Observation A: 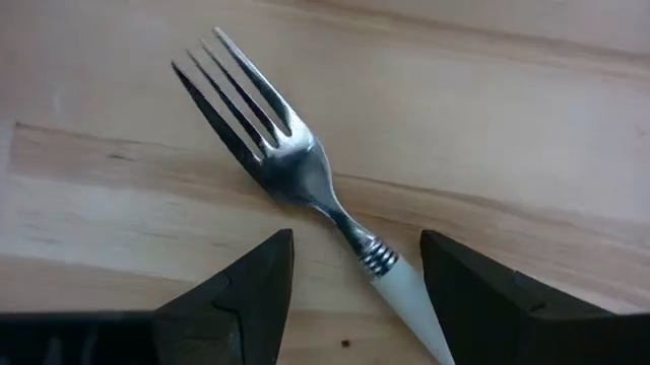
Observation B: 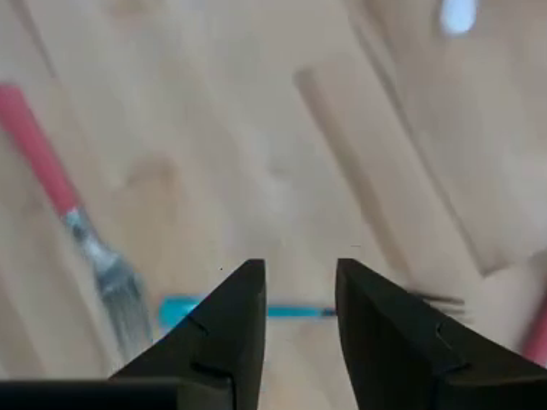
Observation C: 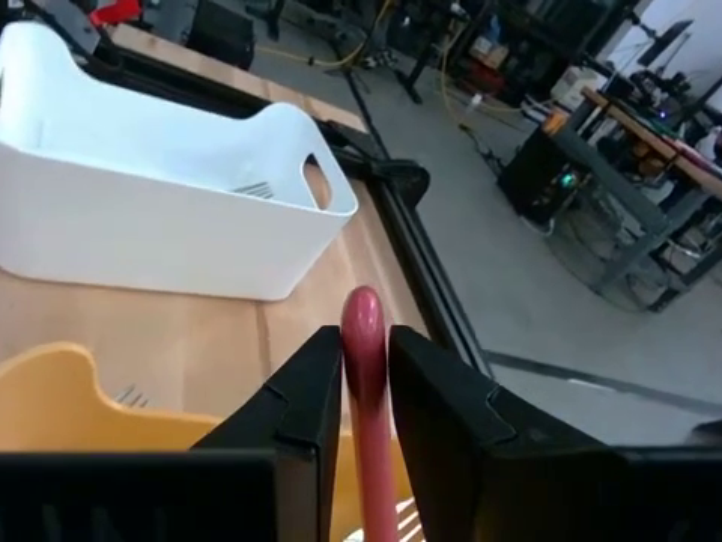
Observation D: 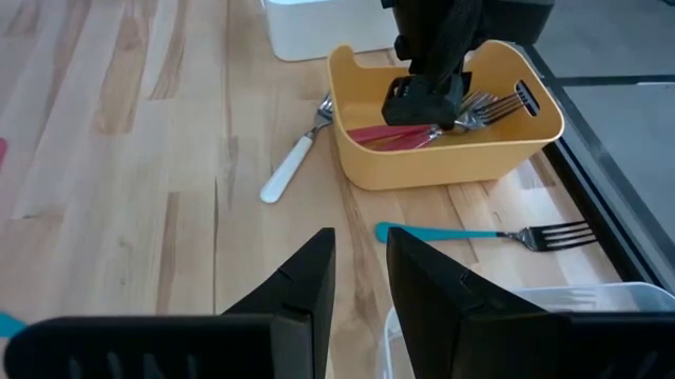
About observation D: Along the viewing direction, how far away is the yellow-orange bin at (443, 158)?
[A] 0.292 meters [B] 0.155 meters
[A] 0.292 meters
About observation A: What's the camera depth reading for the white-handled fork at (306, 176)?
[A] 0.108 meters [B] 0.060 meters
[A] 0.108 meters
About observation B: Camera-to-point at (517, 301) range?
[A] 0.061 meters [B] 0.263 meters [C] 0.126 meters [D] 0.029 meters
[B] 0.263 meters
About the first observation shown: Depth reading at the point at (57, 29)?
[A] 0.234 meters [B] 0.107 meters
[B] 0.107 meters
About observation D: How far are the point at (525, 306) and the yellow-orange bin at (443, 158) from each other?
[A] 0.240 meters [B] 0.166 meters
[A] 0.240 meters
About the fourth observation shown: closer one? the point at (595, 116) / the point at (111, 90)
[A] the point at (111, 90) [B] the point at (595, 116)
[A] the point at (111, 90)
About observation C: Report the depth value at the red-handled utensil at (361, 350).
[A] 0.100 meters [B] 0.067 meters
[A] 0.100 meters
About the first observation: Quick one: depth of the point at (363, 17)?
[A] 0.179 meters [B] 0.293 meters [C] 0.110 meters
[C] 0.110 meters
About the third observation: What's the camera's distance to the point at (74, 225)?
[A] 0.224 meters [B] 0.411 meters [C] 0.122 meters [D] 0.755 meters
[A] 0.224 meters
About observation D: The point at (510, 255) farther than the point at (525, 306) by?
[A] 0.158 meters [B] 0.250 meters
[B] 0.250 meters
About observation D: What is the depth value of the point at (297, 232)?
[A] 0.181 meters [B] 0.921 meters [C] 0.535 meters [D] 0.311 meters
[D] 0.311 meters
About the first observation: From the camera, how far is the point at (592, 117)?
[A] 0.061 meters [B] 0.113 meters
[B] 0.113 meters
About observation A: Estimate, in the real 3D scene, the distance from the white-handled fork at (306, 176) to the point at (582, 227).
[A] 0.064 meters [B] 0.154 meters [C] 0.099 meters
[C] 0.099 meters
